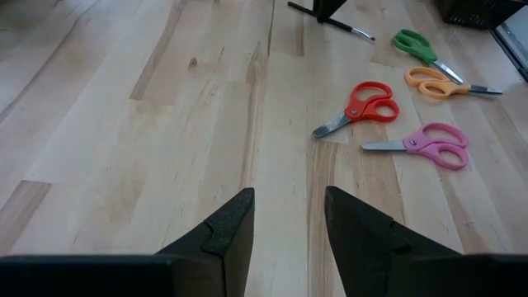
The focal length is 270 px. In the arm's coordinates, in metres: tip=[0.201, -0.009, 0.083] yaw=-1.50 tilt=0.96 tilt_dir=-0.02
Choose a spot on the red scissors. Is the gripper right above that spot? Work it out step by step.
Red scissors: pixel (360, 110)
Spot straight below the gripper: (263, 255)
Offset right in the picture ≈ 0.100 m
Offset up in the picture ≈ 0.146 m
Picture right, in the arm's axes = (cos(yaw), sin(yaw)) = (cos(-1.50), sin(-1.50)) = (0.071, -0.997)
Picture up, in the arm's axes = (-sin(yaw), cos(yaw)) = (0.997, 0.071)
Move = offset right × picture right + offset up × picture up = 0.100 × (0.071, -0.997) + 0.146 × (0.997, 0.071) = (0.153, -0.089) m
Target = tip + move = (0.201, -0.009) + (0.153, -0.089) = (0.354, -0.098) m
Length of the move = √(0.153² + (-0.089)²) = 0.177 m
Lined up (within 0.02 m)? 0.177 ≥ 0.02, so no
